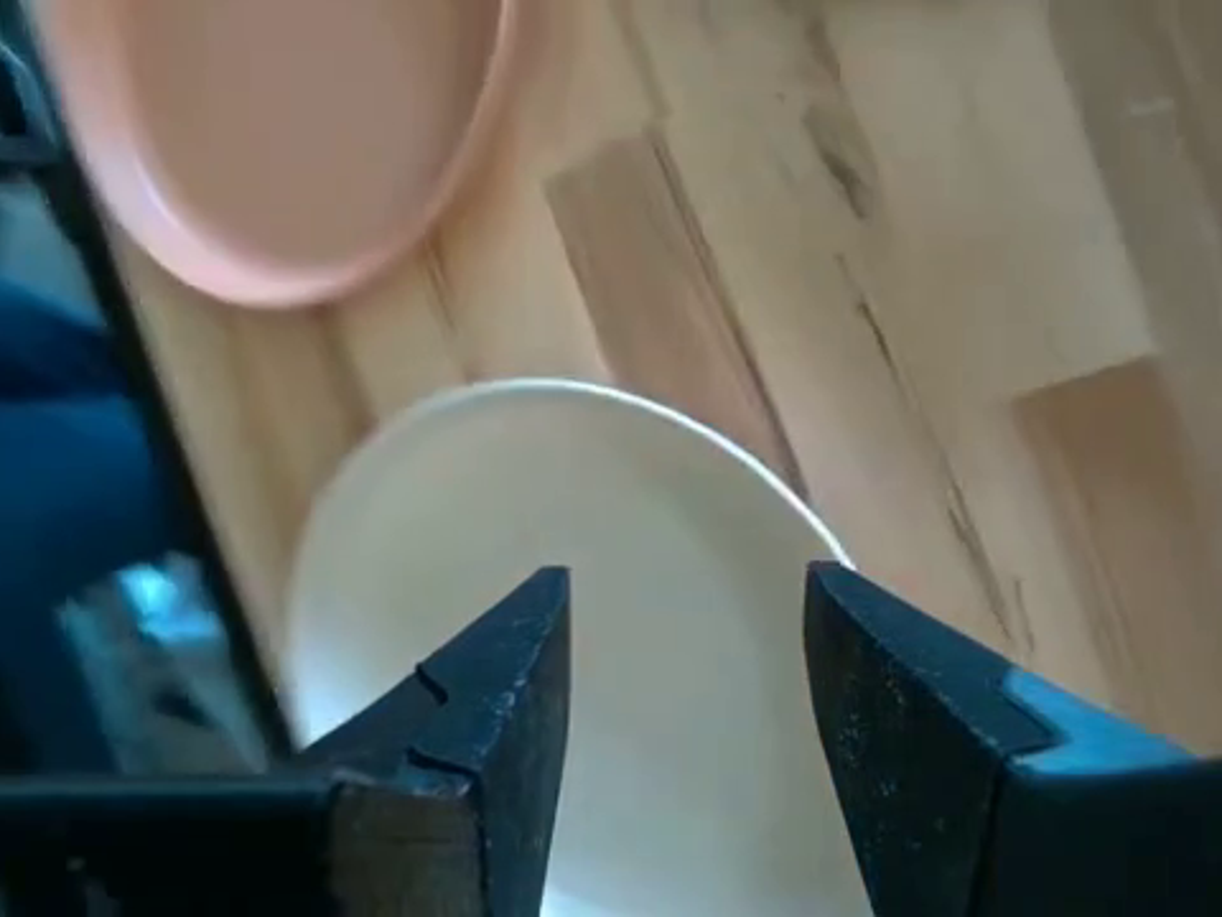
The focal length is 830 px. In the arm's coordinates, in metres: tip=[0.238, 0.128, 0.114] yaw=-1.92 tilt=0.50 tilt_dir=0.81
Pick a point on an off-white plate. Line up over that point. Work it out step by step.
Off-white plate: at (660, 625)
Where the gripper would land: (861, 462)
Error right in the image: about -0.057 m
Error up in the image: about -0.056 m
Image right, in the arm's axes = (cos(yaw), sin(yaw)) = (cos(-1.92), sin(-1.92)) = (-0.342, -0.940)
Image up, in the arm's axes = (-sin(yaw), cos(yaw)) = (0.940, -0.342)
Move = error right * image right + error up * image up = -0.057 * (-0.342, -0.940) + (-0.056) * (0.940, -0.342) = (-0.033, 0.073) m
Goal = tip + move = (0.238, 0.128) + (-0.033, 0.073) = (0.205, 0.201) m
Distance to move = sqrt((-0.033)^2 + 0.073^2) = 0.080 m
Lined up to begin with (within 0.02 m)? 0.080 >= 0.02, so no
